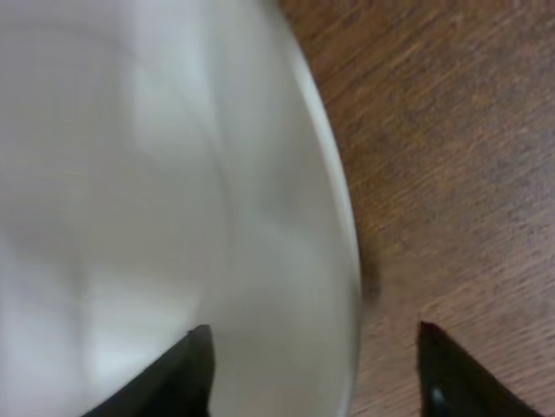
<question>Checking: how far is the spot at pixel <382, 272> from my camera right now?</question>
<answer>It's roughly 108mm from the lens.</answer>
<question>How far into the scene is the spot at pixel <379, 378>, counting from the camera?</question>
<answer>That's 119mm.</answer>
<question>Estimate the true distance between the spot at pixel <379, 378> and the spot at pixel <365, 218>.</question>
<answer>I get 55mm.</answer>
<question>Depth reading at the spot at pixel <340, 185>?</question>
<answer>Approximately 104mm.</answer>
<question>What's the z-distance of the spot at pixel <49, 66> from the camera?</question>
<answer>The depth is 119mm.</answer>
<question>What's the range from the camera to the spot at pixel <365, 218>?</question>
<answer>That's 105mm.</answer>
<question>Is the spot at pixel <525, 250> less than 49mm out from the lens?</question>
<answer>No.</answer>
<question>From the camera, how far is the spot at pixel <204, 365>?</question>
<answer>89mm from the camera.</answer>
